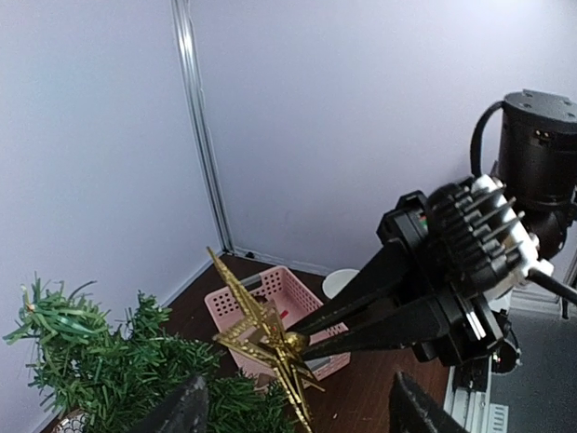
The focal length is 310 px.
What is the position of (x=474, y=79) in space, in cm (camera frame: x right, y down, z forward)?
(36.1, -27.2, 50.1)

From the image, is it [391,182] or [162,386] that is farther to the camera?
[391,182]

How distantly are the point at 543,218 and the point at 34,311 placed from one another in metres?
0.26

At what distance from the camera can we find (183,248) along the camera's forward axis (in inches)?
34.57

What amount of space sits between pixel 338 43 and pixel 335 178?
318 mm

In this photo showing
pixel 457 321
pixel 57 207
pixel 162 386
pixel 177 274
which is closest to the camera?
pixel 457 321

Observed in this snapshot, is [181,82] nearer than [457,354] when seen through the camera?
No

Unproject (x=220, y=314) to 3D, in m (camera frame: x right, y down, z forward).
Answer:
(-0.162, 0.229, 0.701)

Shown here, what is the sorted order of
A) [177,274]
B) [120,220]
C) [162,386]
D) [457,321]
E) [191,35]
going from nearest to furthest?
1. [457,321]
2. [162,386]
3. [120,220]
4. [191,35]
5. [177,274]

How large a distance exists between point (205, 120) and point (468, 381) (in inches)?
35.68

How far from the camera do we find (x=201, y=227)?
0.94 m

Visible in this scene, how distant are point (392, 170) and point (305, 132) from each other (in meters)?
0.22

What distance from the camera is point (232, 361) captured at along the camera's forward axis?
0.61 metres

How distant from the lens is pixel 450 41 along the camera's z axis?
489 mm

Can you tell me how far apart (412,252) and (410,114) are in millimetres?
535

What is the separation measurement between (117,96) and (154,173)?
8.77 inches

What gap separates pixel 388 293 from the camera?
0.513 ft

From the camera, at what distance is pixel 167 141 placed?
776 mm

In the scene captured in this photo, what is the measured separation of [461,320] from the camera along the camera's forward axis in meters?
0.14

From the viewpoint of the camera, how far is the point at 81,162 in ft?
1.86

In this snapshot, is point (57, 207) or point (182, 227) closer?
point (57, 207)

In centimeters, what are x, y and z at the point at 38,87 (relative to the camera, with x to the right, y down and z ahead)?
(-48.7, -25.7, 44.4)

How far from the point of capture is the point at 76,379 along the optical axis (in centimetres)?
11.4
